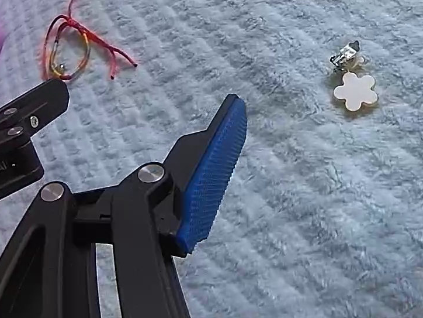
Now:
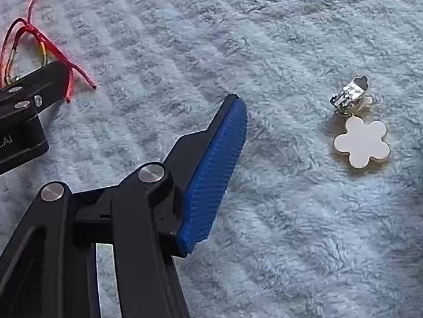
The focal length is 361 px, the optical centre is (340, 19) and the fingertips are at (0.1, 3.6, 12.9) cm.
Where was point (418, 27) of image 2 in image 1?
[401, 3]
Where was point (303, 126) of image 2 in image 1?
[309, 81]
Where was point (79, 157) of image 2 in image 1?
[123, 124]
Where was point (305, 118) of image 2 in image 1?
[311, 74]
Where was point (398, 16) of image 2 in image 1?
out of view
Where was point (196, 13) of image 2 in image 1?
[221, 0]
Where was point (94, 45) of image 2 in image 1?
[133, 33]
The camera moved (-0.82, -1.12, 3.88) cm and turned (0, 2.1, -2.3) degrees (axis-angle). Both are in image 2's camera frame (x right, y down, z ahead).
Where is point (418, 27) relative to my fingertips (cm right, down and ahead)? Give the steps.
Same point in image 1: (401, 3)
Lens distortion: small
Corrected for the turn = (401, 3) rotated by (0, -2.1, 2.3) degrees = (388, 5)
Disparity in x = 388 − 418 = -30 px
Pixels from centre = 388 − 340 = 48 px
Depth = (focal length × move right − pixels from centre × move ahead) ÷ disparity = (361 × (-0.82) − 48 × 3.88) ÷ (-30) = (-296.02 − 186.24) ÷ (-30) = -482.26 ÷ (-30) = 16.1 cm
Right of the camera = (x − centre x) × depth ÷ focal length = (418 − 340) × 16.1 ÷ 361 = 3.5 cm
Down from the camera = (y − centre y) × depth ÷ focal length = (27 − 19) × 16.1 ÷ 361 = 0.4 cm
Offset = (right, down, depth) − fingertips = (3.5, 0.4, 16.1) − (0.1, 3.6, 12.9) = (3.4, -3.2, 3.2) cm
Between the fingers? no
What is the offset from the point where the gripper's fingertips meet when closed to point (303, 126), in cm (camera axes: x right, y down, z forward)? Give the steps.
Same point in image 1: (309, 81)
Lens distortion: small
Corrected for the turn = (309, 81) rotated by (0, -2.1, 2.3) degrees = (293, 80)
Disparity in y = 80 − 126 = -46 px
Pixels from centre = 80 − 19 = 61 px
Depth = (focal length × move down − pixels from centre × move ahead) ÷ disparity = (361 × (-1.12) − 61 × 3.88) ÷ (-46) = (-404.32 − 236.68) ÷ (-46) = -641 ÷ (-46) = 13.9 cm
Right of the camera ≈ -1.5 cm
Down from the camera ≈ 4.3 cm
Offset = (right, down, depth) − fingertips = (-1.5, 4.3, 13.9) − (0.1, 3.6, 12.9) = (-1.6, 0.7, 1.0) cm
Between the fingers? maybe
